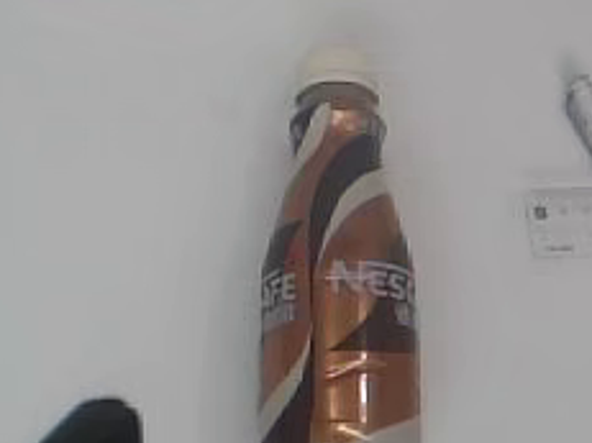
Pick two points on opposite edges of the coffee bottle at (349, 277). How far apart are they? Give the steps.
Actual span ~ 5.4 cm
Endpoints: (262, 277), (413, 277)
Span in pixels = 413 - 262 = 151 px
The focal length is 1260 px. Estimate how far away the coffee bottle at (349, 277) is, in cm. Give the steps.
Depth = focal length * actual span / span in pixels = 1260 * 5.4 / 151 = 45.1 cm
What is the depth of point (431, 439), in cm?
47.7
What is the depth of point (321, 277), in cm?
43.8
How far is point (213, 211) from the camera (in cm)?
49.8
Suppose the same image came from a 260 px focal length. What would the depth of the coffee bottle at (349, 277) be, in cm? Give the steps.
Depth = focal length * actual span / span in pixels = 260 * 5.4 / 151 = 9.3 cm
